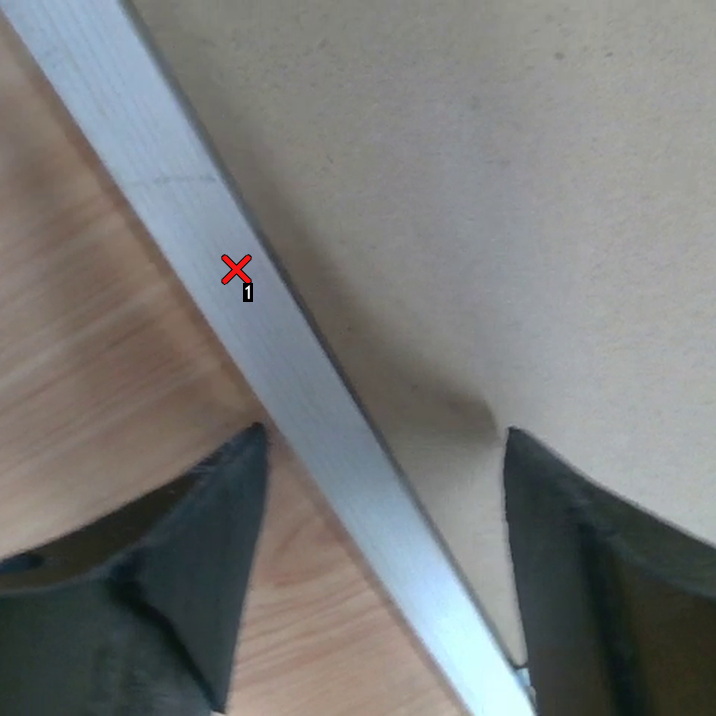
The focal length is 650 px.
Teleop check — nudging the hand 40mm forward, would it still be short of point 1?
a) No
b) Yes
a) No
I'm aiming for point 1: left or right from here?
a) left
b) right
a) left
